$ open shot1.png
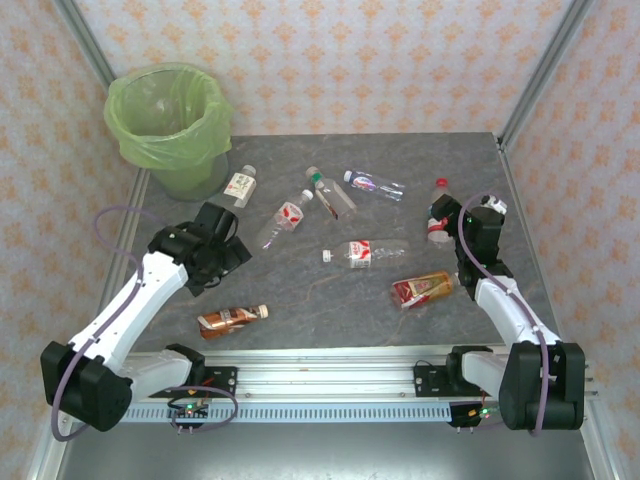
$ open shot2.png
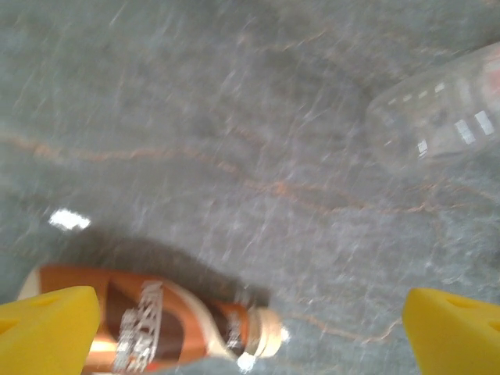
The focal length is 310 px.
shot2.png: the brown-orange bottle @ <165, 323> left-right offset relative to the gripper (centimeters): 5.0 left
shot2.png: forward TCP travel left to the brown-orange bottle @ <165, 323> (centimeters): 5.7
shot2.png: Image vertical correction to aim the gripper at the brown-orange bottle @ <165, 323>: down
